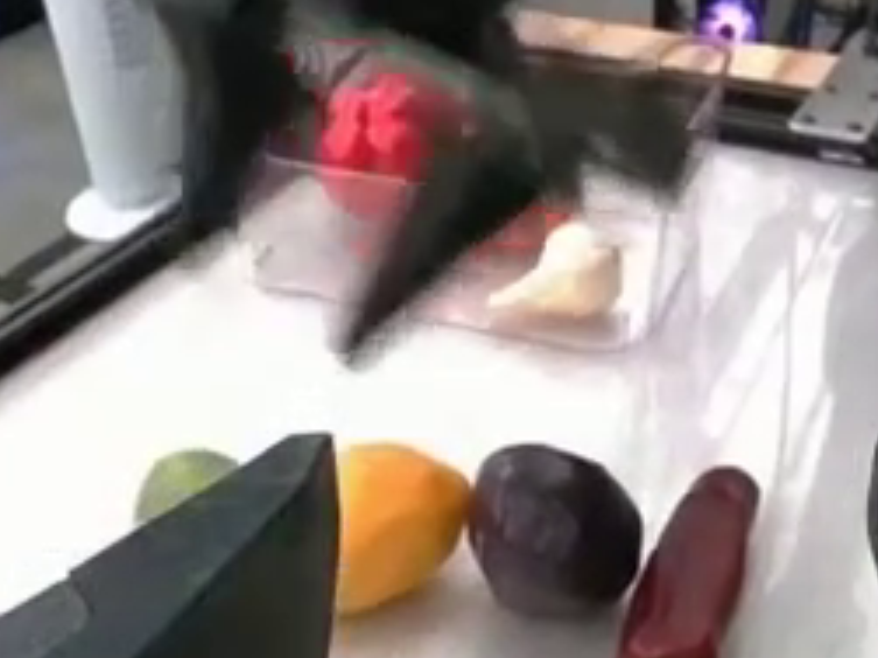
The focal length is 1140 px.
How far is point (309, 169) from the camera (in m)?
0.594
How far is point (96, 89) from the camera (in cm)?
249.5
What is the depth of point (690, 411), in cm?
52.5
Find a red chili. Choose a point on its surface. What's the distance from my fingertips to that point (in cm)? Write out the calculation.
Where the fingertips would meet: at (606, 492), depth ≈ 11.0 cm
Red chili: at (687, 593), depth ≈ 38.6 cm
Forward = object depth - fingertip depth = 38.6 - 11.0 = 27.6 cm
Right of the fingertips ≈ 5.3 cm
Down from the fingertips ≈ 8.3 cm
Distance = √(forward² + right² + down²) = √(27.6² + 5.3² + 8.3²) = 29.3 cm
